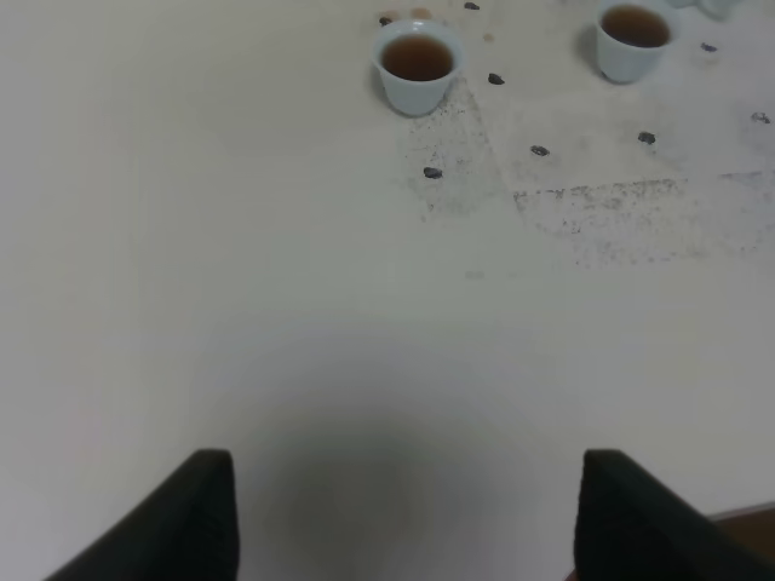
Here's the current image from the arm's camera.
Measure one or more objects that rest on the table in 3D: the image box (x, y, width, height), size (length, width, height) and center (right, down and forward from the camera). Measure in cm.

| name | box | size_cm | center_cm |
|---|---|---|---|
| white cup | [372, 19, 92, 97] | [5.4, 5.0, 3.9] | [1.8, -13.2, 45.7] |

